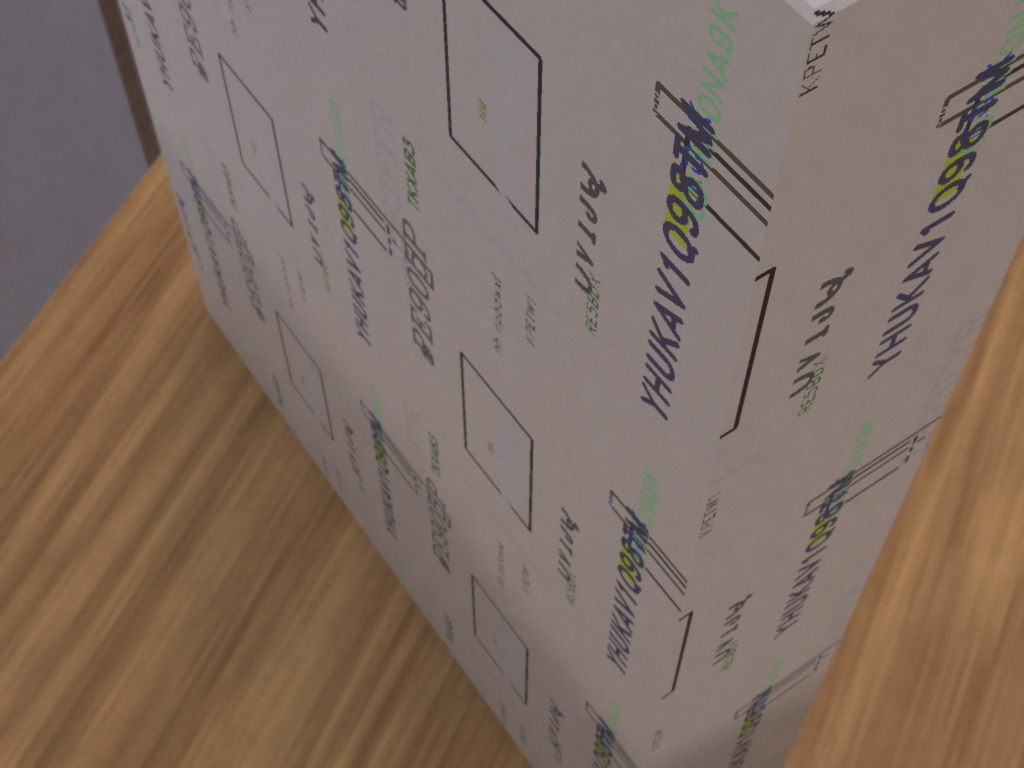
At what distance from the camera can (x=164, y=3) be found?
12.35 inches

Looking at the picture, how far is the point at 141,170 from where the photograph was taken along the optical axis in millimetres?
1049

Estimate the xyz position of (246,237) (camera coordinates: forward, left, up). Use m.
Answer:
(0.357, 0.063, 0.035)

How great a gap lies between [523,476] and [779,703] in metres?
0.092

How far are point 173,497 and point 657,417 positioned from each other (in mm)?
248

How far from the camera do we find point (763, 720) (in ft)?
1.049

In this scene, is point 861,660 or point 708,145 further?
point 861,660

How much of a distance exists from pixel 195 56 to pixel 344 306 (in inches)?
2.39

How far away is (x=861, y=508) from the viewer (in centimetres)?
24.6

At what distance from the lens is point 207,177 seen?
14.20 inches

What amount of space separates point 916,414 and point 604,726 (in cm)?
10.4

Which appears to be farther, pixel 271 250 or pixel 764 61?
pixel 271 250

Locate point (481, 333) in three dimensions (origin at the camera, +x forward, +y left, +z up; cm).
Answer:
(24.4, 0.5, 0.8)

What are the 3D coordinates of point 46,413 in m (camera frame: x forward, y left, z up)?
(0.433, 0.133, -0.008)

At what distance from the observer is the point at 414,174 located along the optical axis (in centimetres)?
23.4

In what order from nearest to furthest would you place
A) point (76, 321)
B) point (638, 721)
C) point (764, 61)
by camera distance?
point (764, 61) → point (638, 721) → point (76, 321)

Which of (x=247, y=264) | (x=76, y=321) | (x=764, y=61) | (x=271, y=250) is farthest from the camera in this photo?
(x=76, y=321)

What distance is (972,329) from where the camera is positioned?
0.214 m

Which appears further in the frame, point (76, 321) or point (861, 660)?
point (76, 321)

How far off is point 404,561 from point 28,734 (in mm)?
104

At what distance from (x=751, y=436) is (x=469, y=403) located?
0.086 metres

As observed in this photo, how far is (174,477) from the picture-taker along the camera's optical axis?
0.421 m

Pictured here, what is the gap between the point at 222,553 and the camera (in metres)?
0.409
